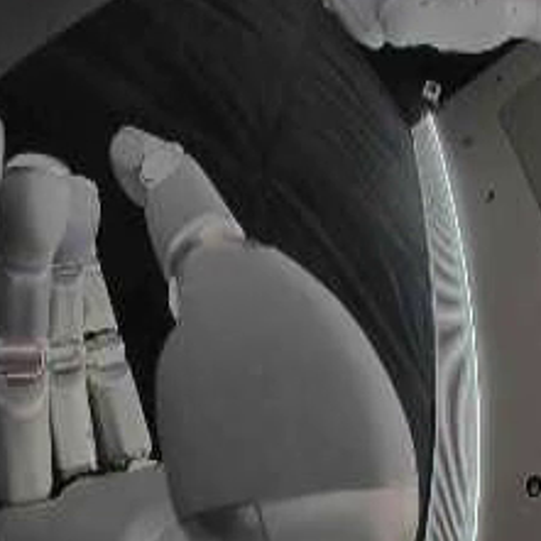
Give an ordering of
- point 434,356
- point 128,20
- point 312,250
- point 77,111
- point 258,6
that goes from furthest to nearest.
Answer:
1. point 434,356
2. point 258,6
3. point 312,250
4. point 128,20
5. point 77,111

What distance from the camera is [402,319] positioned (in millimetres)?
1823

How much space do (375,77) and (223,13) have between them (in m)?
1.830

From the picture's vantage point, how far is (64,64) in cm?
71.3

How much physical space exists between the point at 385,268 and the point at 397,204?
565mm

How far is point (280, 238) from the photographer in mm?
1175

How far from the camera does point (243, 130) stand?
1177 mm

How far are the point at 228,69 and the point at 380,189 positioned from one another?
1165 millimetres

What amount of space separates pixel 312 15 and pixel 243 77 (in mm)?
1186

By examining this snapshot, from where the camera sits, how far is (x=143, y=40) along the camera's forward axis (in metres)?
0.941

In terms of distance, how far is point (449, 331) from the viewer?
2.121 m

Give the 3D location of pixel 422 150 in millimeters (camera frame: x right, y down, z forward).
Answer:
(1456, -859, 2975)

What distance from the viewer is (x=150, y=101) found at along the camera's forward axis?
2.947 feet

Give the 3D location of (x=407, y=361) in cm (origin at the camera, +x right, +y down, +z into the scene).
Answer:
(76.2, 37.7, 176.8)

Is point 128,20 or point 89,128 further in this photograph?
point 128,20

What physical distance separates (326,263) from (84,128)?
0.978 meters

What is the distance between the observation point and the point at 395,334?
171.4 cm

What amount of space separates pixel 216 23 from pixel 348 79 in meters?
1.201

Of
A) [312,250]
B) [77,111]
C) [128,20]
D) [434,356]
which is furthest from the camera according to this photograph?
[434,356]

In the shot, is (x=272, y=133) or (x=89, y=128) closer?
(x=89, y=128)

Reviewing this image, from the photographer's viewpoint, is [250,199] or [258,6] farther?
[258,6]

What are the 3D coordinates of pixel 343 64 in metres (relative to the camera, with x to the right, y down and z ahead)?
(0.570, -1.117, 2.189)

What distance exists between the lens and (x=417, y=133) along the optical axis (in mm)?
3108
